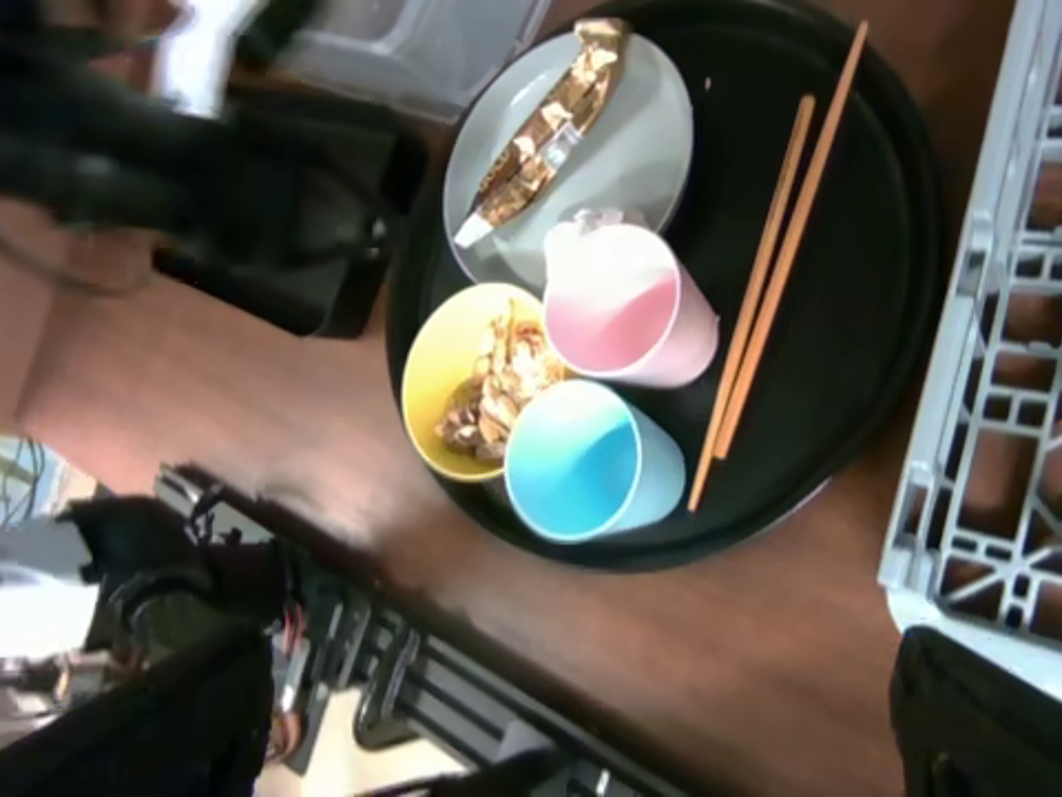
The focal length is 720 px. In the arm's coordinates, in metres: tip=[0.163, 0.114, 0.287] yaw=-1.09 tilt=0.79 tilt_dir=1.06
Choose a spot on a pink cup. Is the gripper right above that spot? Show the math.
Pink cup: pixel (631, 319)
Going straight down, the gripper lands at: (877, 581)
Gap right in the image ≈ -0.102 m
Gap up in the image ≈ 0.132 m
Image right, in the arm's axes = (cos(yaw), sin(yaw)) = (cos(-1.09), sin(-1.09)) = (0.462, -0.887)
Image up, in the arm's axes = (-sin(yaw), cos(yaw)) = (0.887, 0.462)
Move = gap right × image right + gap up × image up = -0.102 × (0.462, -0.887) + 0.132 × (0.887, 0.462) = (0.070, 0.151) m
New position = tip + move = (0.163, 0.114) + (0.070, 0.151) = (0.233, 0.265) m
Distance to move = √(0.070² + 0.151²) = 0.166 m
Lined up (within 0.02 m)? 0.166 ≥ 0.02, so no
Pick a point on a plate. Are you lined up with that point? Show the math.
Plate: pixel (625, 167)
Going straight down, the gripper lands at: (877, 581)
Gap right in the image ≈ -0.130 m
Gap up in the image ≈ 0.255 m
Image right, in the arm's axes = (cos(yaw), sin(yaw)) = (cos(-1.09), sin(-1.09)) = (0.462, -0.887)
Image up, in the arm's axes = (-sin(yaw), cos(yaw)) = (0.887, 0.462)
Move = gap right × image right + gap up × image up = -0.130 × (0.462, -0.887) + 0.255 × (0.887, 0.462) = (0.166, 0.233) m
New position = tip + move = (0.163, 0.114) + (0.166, 0.233) = (0.329, 0.347) m
Distance to move = √(0.166² + 0.233²) = 0.286 m
Lined up (within 0.02 m)? 0.286 ≥ 0.02, so no
